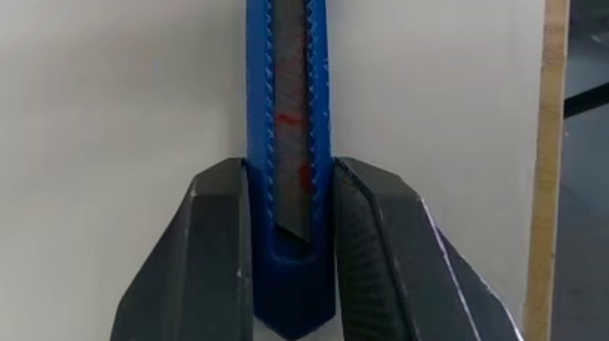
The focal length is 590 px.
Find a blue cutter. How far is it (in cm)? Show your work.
Pixel: (286, 65)
Edges: (245, 62), (326, 61)
Apparent span = √((326 − 245)² + (62 − 61)²) = 81 px
Actual span ≈ 1.4 cm
Depth = focal length × actual span / apparent span = 590 × 1.4 / 81 = 10.2 cm
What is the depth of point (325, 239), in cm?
9.1
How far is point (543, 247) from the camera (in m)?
0.10
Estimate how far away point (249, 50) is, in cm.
9.8
